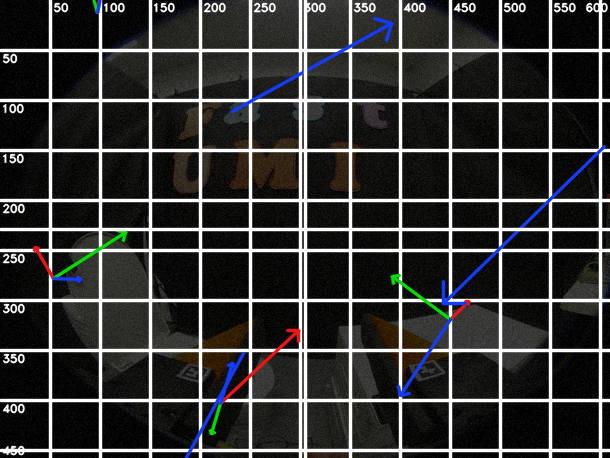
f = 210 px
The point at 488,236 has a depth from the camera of 0.69m.
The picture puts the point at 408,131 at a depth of 0.99m.
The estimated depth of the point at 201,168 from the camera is 1.09m.
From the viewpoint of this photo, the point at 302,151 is 1.03m away.
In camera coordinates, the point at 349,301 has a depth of 1.05m.
